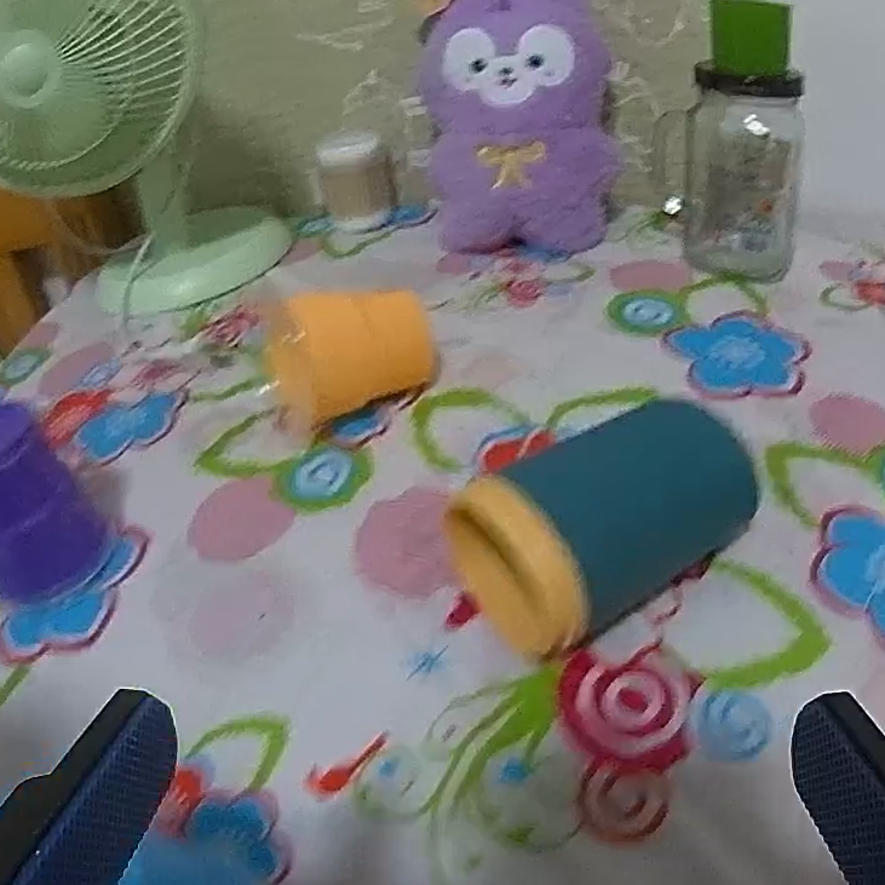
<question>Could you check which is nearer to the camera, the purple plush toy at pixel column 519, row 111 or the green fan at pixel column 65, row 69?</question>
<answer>the green fan</answer>
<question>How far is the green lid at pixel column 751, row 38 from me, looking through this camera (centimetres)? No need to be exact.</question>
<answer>37 cm</answer>
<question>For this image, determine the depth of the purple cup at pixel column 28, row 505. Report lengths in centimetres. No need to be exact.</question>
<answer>27 cm</answer>
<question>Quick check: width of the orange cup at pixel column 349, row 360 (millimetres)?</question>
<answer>61 mm</answer>
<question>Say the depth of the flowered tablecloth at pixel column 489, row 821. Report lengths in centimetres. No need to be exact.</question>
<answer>22 cm</answer>
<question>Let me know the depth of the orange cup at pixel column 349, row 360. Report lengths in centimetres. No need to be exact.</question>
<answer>35 cm</answer>
